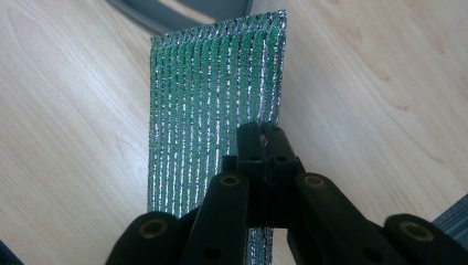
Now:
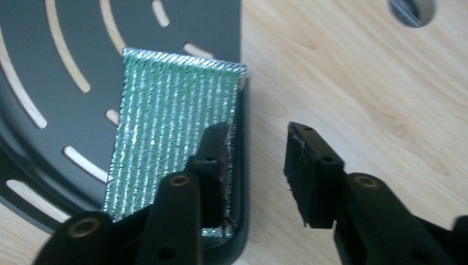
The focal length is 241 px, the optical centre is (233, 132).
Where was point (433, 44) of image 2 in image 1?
out of view
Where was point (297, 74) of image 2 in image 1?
out of view
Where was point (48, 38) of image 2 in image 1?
out of view
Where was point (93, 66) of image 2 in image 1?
out of view
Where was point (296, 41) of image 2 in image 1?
out of view
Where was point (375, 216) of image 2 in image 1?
on the gripper
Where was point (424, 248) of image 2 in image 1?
on the gripper
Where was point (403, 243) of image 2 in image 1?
on the gripper
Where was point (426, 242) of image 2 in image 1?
on the gripper
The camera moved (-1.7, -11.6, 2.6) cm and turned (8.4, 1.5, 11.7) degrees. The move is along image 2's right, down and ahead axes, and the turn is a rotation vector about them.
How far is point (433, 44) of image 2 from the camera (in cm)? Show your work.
Match in image 1: out of view, so can't triangulate
Depth: about 22.2 cm
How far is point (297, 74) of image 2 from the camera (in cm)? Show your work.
Match in image 1: out of view, so can't triangulate
Depth: about 20.3 cm
